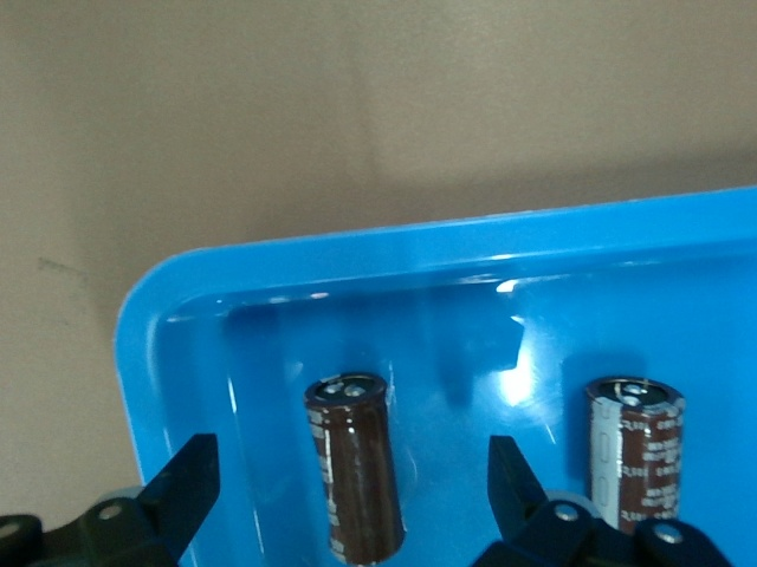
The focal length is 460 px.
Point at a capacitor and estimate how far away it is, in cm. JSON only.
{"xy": [355, 466], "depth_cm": 15.1}
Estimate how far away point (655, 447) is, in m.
0.143
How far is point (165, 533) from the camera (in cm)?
11.5
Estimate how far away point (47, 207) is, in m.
0.173
